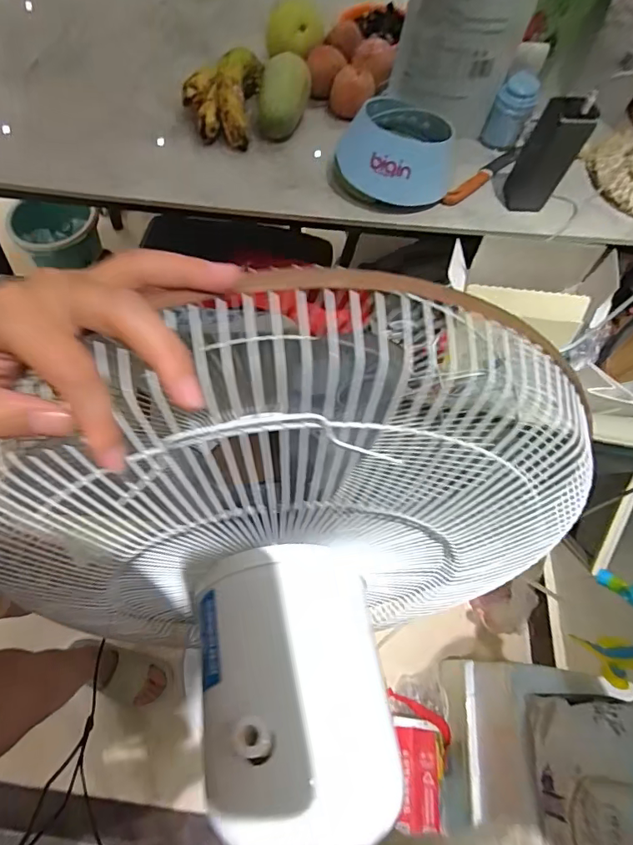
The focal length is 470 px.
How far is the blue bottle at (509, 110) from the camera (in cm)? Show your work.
Opposite edges: (528, 70), (495, 150)
True size ≈ 13.0 cm
Apparent size = √((528 - 495)² + (150 - 70)²) = 87 px
Distance = focal length × true size / apparent size = 470 × 13.0 / 87 = 70.2 cm
